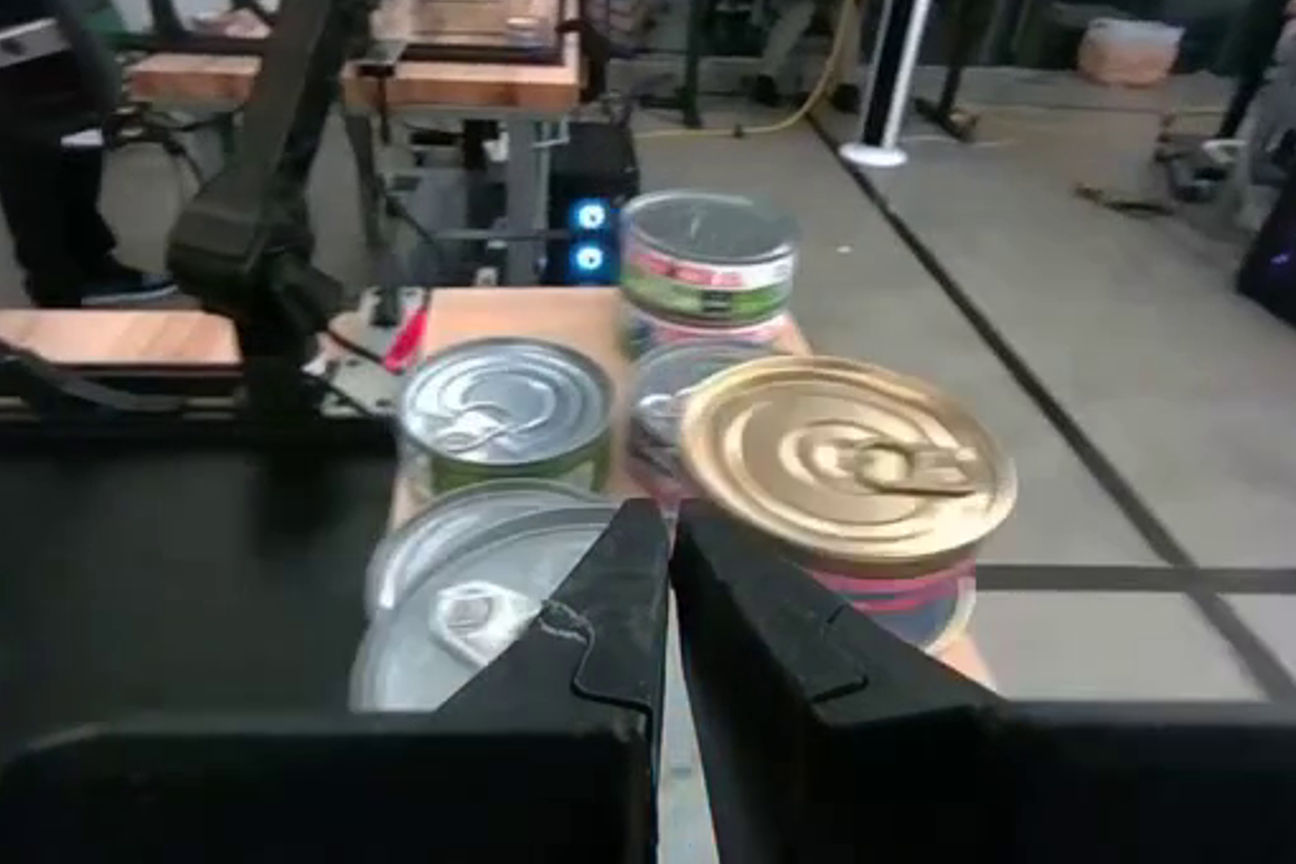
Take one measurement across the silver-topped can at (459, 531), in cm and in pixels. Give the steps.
Actual span ≈ 6.9 cm
Opposite edges: (366, 577), (557, 483)
Span in the image = √((557 - 366)² + (577 - 483)²) = 213 px
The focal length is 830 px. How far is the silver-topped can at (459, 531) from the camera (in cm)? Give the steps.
Depth = focal length × actual span / span in the image = 830 × 6.9 / 213 = 26.9 cm
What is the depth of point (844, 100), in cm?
418.7
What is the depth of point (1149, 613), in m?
1.566
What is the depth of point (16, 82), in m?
0.265
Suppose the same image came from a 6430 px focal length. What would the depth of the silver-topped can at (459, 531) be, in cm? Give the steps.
Depth = focal length × actual span / span in the image = 6430 × 6.9 / 213 = 208.3 cm
